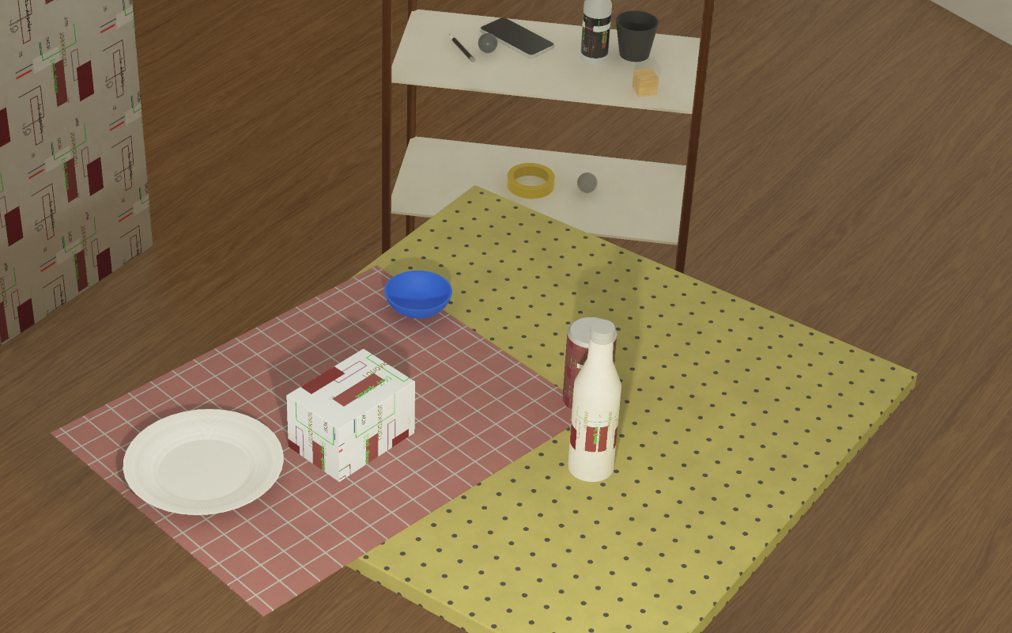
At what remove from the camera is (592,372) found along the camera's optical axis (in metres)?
2.505

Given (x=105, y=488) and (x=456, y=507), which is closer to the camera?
(x=456, y=507)

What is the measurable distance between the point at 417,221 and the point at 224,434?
208.5 cm

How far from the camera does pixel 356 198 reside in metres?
4.739

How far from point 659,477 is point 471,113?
2.570 meters

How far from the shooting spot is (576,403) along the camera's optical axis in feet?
8.323

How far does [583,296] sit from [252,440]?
56.7 cm

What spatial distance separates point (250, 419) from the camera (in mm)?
2638

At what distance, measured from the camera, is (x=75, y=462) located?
13.010 feet

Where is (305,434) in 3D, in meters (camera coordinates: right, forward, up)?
(-0.258, 2.581, -0.151)

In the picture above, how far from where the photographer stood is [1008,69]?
5.341 m

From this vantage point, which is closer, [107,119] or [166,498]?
[166,498]

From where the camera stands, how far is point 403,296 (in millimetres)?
2885

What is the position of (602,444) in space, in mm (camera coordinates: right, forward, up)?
(123, 2560, -163)

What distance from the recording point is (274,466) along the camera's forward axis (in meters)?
2.570

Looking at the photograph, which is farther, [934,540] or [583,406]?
[934,540]

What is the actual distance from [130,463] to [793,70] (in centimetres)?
310.9

